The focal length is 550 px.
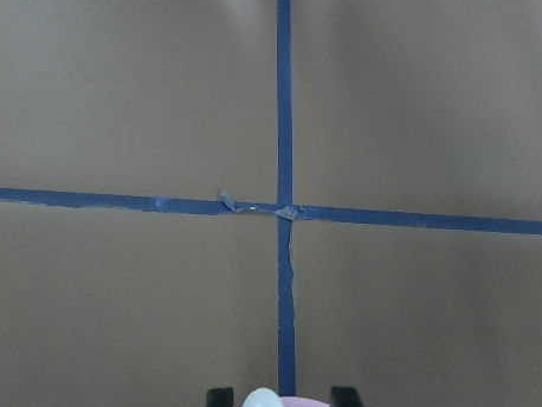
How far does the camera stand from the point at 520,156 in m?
0.403

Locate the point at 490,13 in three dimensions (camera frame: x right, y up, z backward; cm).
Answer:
(17.5, 15.2, -45.5)

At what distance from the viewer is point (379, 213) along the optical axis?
36.3cm

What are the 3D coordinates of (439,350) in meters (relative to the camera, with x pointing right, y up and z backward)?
(0.101, -0.089, -0.333)

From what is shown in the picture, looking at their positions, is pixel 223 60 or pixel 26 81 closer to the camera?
pixel 26 81

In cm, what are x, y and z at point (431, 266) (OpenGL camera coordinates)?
(10.2, -4.0, -35.5)

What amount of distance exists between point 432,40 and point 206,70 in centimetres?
17.8

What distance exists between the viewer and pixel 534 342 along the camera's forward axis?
1.140 feet

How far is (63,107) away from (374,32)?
0.234 m

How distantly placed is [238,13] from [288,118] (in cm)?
9.3

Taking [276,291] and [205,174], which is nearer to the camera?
[276,291]

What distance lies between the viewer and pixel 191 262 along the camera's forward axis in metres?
0.324

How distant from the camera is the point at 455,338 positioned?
33.8 centimetres

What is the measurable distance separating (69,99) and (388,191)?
21.8 cm

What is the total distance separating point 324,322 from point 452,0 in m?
0.288

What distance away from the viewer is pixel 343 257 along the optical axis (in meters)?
0.345

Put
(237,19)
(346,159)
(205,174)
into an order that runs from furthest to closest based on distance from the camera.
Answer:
(237,19)
(346,159)
(205,174)

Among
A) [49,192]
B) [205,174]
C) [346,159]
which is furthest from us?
[346,159]

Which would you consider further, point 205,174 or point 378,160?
point 378,160

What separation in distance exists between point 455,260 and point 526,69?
0.588ft

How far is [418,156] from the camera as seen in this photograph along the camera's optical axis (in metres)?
0.386

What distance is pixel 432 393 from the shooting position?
1.055 feet

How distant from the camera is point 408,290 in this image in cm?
34.5
